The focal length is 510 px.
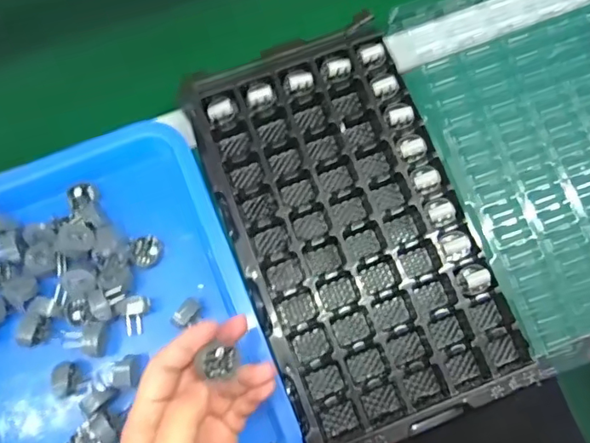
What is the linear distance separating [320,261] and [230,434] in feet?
0.557

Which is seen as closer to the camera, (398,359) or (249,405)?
(249,405)

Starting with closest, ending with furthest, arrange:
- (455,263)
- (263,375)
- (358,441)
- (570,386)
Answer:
(263,375) < (358,441) < (455,263) < (570,386)

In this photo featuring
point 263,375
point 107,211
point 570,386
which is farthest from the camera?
point 570,386

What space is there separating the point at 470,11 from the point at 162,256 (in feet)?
1.239

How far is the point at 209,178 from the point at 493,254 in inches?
10.20

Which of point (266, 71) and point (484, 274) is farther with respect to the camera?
point (266, 71)

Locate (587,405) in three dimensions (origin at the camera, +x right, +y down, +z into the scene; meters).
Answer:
(0.652, 0.410, 1.093)

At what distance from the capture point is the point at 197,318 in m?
0.448

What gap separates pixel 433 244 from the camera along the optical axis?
1.438ft

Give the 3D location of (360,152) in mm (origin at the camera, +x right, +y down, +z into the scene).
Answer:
(60, -62, 465)

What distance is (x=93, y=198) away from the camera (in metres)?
0.478

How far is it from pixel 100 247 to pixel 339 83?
259 millimetres

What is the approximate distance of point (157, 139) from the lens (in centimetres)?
47.7

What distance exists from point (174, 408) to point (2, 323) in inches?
8.64

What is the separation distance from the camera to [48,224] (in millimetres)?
464

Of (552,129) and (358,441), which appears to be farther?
(552,129)

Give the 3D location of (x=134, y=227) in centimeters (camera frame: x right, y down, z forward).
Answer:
(-14.6, 0.6, 48.1)

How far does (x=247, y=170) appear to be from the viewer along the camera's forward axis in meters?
0.489

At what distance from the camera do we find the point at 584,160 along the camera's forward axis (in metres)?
0.462

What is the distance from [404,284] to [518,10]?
11.83 inches

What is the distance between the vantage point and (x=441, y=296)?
1.475 ft

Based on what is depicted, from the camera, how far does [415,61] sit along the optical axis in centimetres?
50.3
